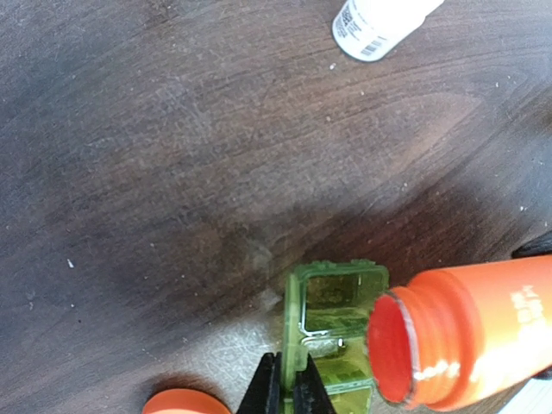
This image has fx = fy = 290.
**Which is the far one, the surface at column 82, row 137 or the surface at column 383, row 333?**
the surface at column 82, row 137

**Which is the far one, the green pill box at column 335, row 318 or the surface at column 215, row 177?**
the surface at column 215, row 177

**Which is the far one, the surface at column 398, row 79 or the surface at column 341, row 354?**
the surface at column 398, row 79

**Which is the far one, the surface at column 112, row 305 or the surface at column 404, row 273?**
the surface at column 404, row 273

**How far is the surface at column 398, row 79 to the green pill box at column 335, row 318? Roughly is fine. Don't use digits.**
five inches

